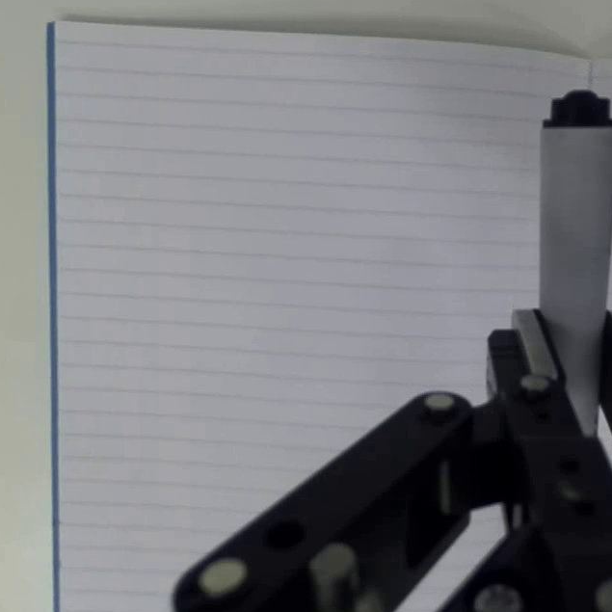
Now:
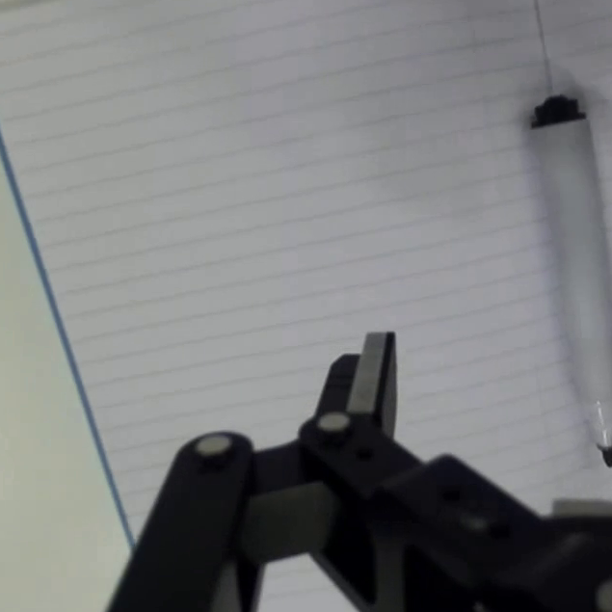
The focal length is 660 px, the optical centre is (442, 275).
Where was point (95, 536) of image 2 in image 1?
[23, 534]
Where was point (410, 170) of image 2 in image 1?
[427, 262]
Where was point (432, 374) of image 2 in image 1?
hidden
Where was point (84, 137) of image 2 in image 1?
[133, 154]
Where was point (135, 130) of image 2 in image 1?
[183, 161]
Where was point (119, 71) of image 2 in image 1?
[184, 105]
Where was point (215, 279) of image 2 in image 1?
[218, 315]
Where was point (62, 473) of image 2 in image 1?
[8, 464]
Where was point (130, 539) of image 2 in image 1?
[57, 545]
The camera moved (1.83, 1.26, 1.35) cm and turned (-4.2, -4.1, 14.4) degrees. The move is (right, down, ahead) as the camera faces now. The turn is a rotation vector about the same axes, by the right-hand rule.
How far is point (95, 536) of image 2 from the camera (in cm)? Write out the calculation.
In image 1: (23, 534)
Lens distortion: small
Without the rotation = (23, 534) rotated by (4.2, 4.1, -14.4) degrees = (162, 555)
Disparity in x = 162 − 95 = 67 px
Pixels from centre = 162 − 442 = -280 px
Depth = (focal length × move right − pixels from centre × move ahead) / disparity = (660 × 1.83 − (-280) × 1.35) / 67 = (1207.8 − (-378)) / 67 = 1585.8 / 67 = 23.7 cm
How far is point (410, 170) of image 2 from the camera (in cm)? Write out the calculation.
In image 1: (427, 262)
Lens distortion: small
Without the rotation = (427, 262) rotated by (4.2, 4.1, -14.4) degrees = (465, 212)
Disparity in x = 465 − 410 = 55 px
Pixels from centre = 465 − 442 = 23 px
Depth = (focal length × move right − pixels from centre × move ahead) / disparity = (660 × 1.83 − 23 × 1.35) / 55 = (1207.8 − 31.05) / 55 = 1176.75 / 55 = 21.4 cm
